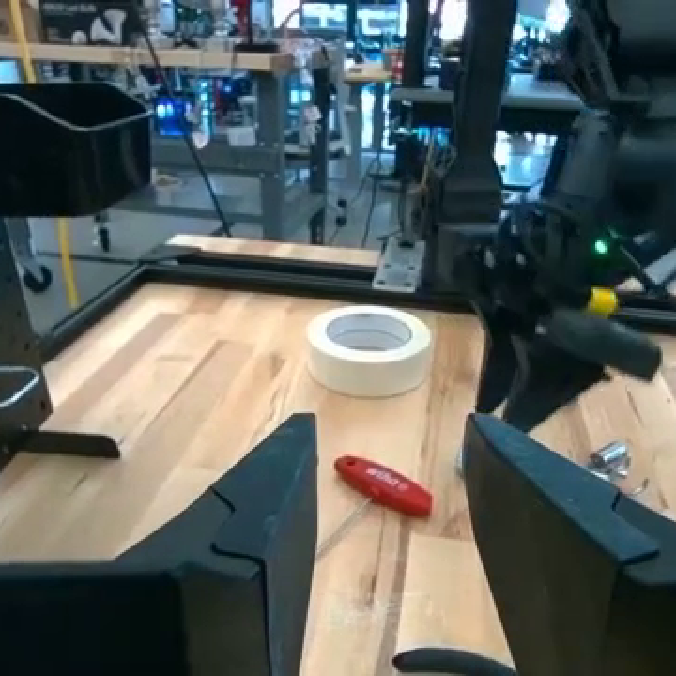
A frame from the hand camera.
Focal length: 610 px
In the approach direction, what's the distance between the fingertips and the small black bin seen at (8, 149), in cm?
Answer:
18.5
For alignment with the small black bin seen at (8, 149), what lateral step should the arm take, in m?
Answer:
0.160 to the left
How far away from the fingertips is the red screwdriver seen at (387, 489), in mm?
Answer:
319
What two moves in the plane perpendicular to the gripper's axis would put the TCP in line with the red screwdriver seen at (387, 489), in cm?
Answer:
1.8 to the right, then 18.1 down
